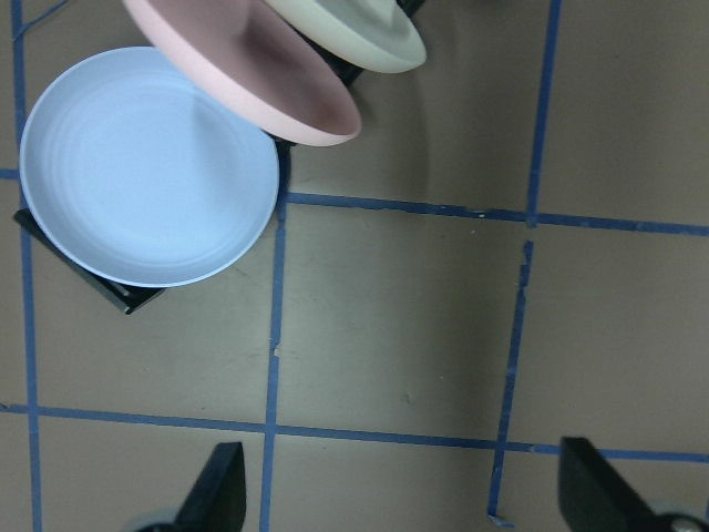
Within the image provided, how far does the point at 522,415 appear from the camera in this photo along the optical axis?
53.5cm

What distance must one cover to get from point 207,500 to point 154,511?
0.512 metres

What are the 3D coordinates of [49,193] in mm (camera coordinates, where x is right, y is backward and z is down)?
(-252, -420, -61)

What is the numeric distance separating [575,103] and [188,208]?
0.370m

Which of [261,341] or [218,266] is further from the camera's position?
[261,341]

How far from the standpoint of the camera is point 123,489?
1.775 ft

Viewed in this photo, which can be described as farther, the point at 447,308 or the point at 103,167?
the point at 447,308

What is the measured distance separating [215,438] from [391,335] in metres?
0.212

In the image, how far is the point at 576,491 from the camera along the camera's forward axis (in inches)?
5.28

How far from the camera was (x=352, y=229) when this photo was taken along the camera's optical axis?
497 millimetres

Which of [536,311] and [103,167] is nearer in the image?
[103,167]

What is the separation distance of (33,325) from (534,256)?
1.635 ft

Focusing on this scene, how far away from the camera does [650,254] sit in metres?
0.505

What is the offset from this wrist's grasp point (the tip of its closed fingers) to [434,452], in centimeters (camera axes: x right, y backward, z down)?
(6.9, -38.0, 13.7)

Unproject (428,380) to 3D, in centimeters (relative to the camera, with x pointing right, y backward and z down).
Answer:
(7.2, -52.6, 11.5)

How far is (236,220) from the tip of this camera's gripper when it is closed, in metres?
0.338

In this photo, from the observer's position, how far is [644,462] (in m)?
0.547

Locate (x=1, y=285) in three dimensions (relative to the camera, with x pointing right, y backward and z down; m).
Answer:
(-0.347, -0.499, 0.017)

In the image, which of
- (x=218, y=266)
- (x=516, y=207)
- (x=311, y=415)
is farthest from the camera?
(x=311, y=415)

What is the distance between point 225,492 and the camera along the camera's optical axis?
127 mm

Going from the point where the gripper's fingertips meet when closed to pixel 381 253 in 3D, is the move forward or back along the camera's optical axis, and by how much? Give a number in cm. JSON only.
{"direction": "forward", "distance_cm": 34.1}

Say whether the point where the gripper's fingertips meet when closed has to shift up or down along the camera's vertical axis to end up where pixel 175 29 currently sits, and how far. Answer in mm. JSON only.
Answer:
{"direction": "up", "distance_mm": 186}

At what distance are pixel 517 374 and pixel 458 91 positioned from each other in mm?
286

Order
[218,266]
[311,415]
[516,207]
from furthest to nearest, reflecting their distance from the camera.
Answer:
[311,415] → [516,207] → [218,266]

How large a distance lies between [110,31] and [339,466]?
47.5cm

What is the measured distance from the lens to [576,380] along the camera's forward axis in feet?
1.735

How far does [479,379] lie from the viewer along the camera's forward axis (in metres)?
0.527
